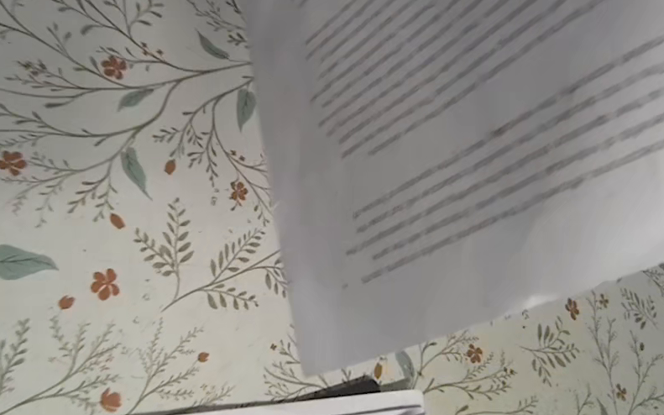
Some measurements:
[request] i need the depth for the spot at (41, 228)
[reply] 11.5 inches
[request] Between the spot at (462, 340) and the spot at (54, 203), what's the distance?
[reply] 11.9 inches
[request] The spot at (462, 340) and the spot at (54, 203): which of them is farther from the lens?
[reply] the spot at (462, 340)
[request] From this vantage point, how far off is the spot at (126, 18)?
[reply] 14.5 inches
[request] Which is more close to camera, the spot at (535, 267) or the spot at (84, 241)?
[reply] the spot at (535, 267)
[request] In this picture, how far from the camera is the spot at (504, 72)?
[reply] 7.6 inches
